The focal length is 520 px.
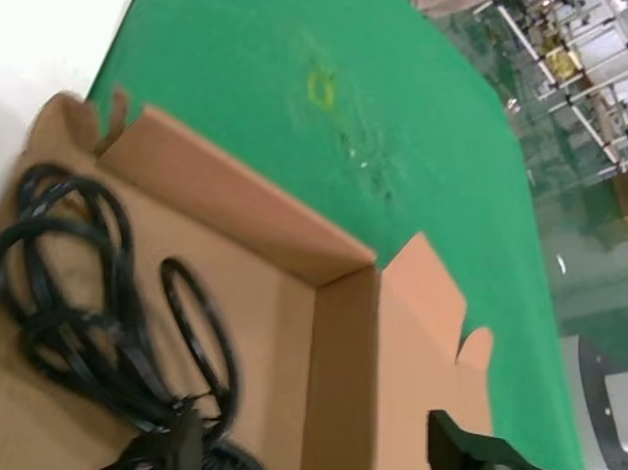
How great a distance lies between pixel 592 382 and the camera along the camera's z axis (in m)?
2.064

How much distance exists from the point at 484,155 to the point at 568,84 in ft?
13.569

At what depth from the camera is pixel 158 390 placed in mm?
220

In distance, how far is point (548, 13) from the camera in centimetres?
412.6

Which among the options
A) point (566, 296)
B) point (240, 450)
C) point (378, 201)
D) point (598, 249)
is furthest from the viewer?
point (598, 249)

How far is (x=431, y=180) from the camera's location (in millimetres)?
564

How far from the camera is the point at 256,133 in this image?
38.6 cm

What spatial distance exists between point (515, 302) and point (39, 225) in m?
0.526

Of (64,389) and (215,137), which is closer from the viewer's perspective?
(64,389)

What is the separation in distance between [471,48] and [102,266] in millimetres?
3860

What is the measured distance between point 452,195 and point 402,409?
328 millimetres

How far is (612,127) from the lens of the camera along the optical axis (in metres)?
4.792

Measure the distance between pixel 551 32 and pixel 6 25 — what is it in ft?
15.075

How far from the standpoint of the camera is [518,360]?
1.821 feet

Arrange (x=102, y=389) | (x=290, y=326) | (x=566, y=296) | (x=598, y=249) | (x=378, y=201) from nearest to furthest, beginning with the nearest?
(x=102, y=389)
(x=290, y=326)
(x=378, y=201)
(x=566, y=296)
(x=598, y=249)

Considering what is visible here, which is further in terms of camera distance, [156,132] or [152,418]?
[156,132]

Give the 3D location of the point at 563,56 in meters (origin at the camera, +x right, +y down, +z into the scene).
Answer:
(1.909, -1.373, 4.098)

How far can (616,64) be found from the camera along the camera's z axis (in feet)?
13.680

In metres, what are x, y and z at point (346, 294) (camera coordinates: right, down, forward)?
(0.021, 0.039, 0.345)

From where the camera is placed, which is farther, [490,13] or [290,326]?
[490,13]

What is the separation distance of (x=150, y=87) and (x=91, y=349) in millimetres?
183

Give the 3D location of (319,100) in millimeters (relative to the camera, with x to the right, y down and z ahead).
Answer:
(4, -120, 465)

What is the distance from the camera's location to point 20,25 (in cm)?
27.6
